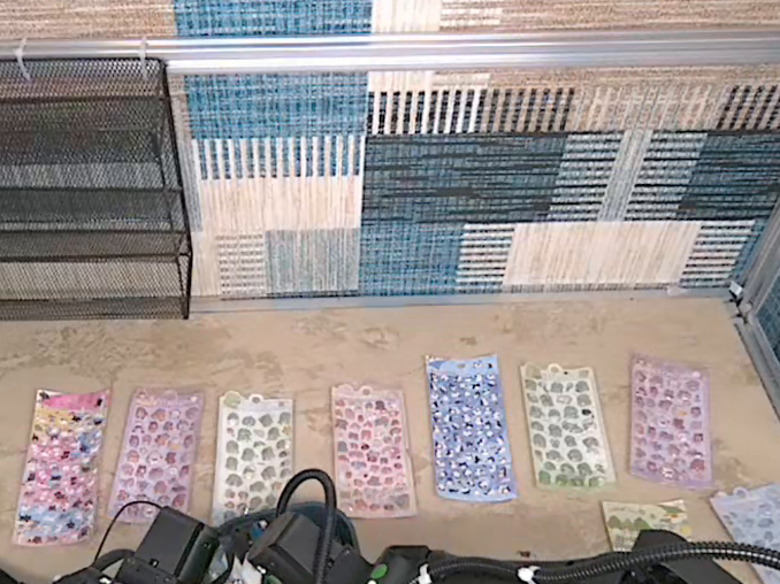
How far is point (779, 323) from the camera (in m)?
1.212
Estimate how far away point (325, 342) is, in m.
1.190
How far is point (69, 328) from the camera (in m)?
1.208
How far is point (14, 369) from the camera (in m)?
1.165
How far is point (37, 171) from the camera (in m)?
1.102
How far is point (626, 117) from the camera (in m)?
1.065
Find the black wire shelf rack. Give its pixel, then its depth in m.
(1, 189), 1.121 m
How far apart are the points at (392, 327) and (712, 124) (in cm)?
46.5
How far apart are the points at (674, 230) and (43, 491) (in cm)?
90.0
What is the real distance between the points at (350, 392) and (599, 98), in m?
0.465
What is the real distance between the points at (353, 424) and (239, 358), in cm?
18.8
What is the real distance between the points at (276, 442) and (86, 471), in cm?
23.2
